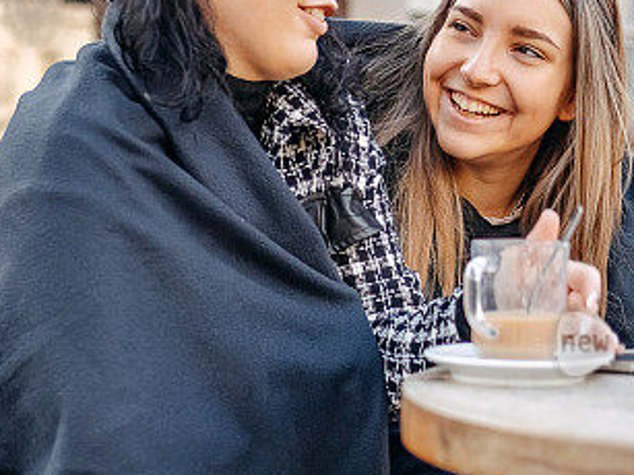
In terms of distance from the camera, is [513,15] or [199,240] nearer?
[199,240]

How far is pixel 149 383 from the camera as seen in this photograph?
1.51 meters

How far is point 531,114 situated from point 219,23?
0.57 metres

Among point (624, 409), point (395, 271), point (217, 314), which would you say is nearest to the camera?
point (624, 409)

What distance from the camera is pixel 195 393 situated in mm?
1543

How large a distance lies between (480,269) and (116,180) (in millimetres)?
392

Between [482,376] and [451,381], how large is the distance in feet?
0.12

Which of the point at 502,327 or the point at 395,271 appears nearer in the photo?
the point at 502,327

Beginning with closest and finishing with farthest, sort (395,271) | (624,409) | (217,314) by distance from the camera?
1. (624,409)
2. (217,314)
3. (395,271)

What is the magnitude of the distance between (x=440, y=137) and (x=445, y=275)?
21 cm

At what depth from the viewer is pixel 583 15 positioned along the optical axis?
7.16 feet

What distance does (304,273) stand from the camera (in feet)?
5.56

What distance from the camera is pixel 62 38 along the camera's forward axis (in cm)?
848

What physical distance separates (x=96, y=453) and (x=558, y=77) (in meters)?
1.00

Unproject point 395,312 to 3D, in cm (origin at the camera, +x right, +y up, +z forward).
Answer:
(10, -9, 188)

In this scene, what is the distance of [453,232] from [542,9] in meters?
0.34

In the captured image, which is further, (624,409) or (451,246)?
(451,246)

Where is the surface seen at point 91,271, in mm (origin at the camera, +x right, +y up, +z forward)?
(-232, -35, 1532)

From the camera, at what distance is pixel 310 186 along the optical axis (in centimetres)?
190

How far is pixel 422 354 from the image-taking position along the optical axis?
1809mm

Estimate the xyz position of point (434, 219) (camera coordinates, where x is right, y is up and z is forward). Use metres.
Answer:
(0.17, 0.02, 2.18)

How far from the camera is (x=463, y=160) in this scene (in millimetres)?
2235

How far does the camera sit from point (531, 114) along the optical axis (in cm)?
218
